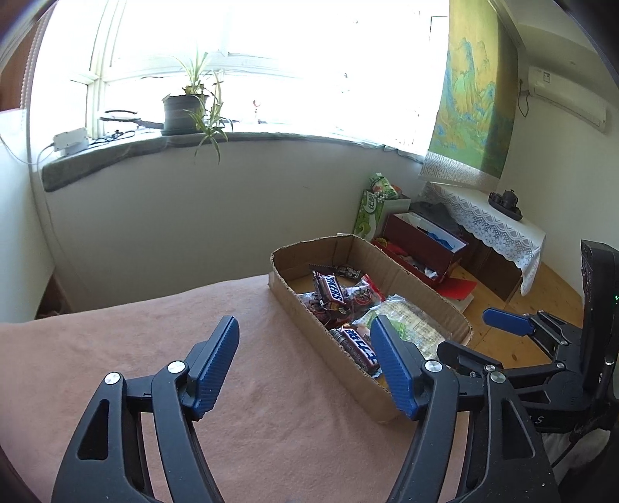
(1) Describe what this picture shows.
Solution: Black robot grippers with blue fingertips are near an open cardboard box of packaged snacks on a pink cloth surface, with a potted plant on a windowsill and an air conditioner on the wall behind.
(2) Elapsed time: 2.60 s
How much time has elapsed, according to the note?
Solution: 2.60 s
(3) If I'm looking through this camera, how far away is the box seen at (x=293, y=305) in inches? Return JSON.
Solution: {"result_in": 10.9}
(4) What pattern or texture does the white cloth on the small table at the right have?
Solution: It has a lacy, openwork pattern with a scalloped edge.
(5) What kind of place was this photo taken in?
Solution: A room indoors, by a window
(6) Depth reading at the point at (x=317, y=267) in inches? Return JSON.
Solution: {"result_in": 15.3}
